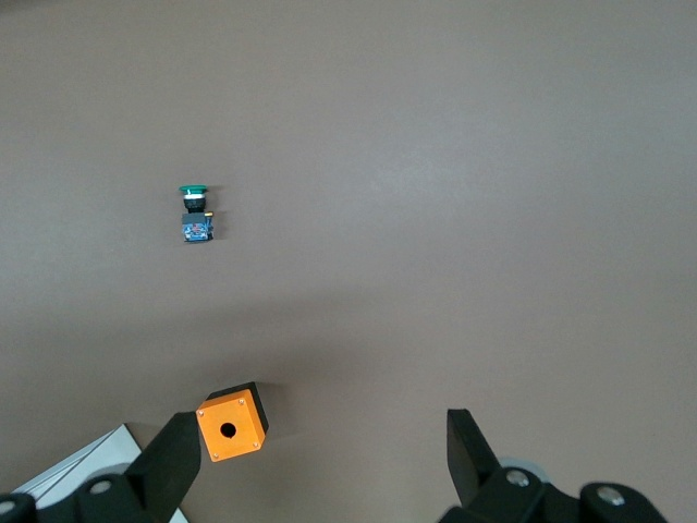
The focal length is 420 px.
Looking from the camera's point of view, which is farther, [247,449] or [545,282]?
[545,282]

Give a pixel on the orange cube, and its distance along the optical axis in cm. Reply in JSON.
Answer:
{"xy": [231, 424], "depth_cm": 58.3}

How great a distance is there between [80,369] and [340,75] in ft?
1.929

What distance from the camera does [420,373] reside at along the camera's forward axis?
0.640 metres

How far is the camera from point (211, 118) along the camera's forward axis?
1.980 ft

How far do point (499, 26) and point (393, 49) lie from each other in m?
0.153

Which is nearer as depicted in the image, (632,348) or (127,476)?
(127,476)

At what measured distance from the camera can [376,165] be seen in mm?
611

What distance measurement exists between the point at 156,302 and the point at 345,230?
0.304 meters

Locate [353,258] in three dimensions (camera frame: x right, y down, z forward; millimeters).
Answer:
(3, -7, 623)

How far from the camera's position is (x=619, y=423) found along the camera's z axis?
64.8 cm

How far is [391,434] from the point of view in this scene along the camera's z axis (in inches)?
25.57

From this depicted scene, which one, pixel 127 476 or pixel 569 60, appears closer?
pixel 127 476

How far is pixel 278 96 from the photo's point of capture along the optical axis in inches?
23.66

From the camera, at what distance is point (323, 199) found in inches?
24.22

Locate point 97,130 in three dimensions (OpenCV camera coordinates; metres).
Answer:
(-0.367, -0.193, 0.605)

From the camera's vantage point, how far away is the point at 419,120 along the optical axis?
0.605 metres

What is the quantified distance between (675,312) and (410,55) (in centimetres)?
55.2
